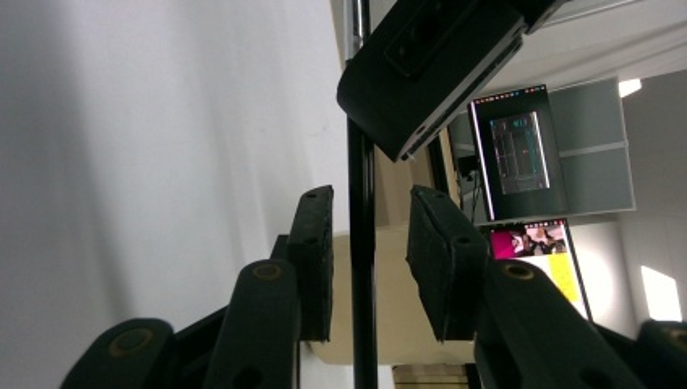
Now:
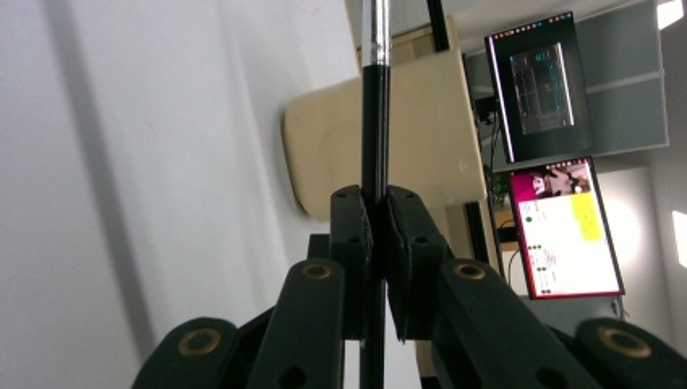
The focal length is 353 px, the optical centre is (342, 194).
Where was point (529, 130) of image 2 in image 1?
[507, 190]
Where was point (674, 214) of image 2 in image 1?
[643, 269]
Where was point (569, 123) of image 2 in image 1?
[545, 186]
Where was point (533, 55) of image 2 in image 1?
[512, 121]
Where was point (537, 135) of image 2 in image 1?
[515, 195]
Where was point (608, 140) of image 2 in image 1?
[581, 201]
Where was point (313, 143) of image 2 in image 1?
hidden
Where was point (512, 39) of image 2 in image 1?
[492, 105]
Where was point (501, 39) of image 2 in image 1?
[482, 104]
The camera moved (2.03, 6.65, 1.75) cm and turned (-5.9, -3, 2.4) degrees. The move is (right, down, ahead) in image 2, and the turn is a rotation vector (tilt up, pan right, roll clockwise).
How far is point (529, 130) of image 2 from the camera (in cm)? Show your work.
In image 1: (507, 190)
Lens distortion: small
With the camera's turn undone = (507, 190) rotated by (5.9, 3, -2.4) degrees = (530, 145)
Disparity in y = 145 − 130 = 15 px
Pixels from centre = 145 − 194 = -49 px
Depth = (focal length × move down − pixels from centre × move ahead) / disparity = (353 × 6.65 − (-49) × 1.75) / 15 = (2347.45 − (-85.75)) / 15 = 2433.2 / 15 = 162.2 cm
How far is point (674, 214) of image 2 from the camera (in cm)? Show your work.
In image 1: (643, 269)
Lens distortion: small
With the camera's turn undone = (643, 269) rotated by (5.9, 3, -2.4) degrees = (674, 221)
Disparity in y = 221 − 214 = 7 px, too small to triangulate
Depth ≈ 327.7 cm
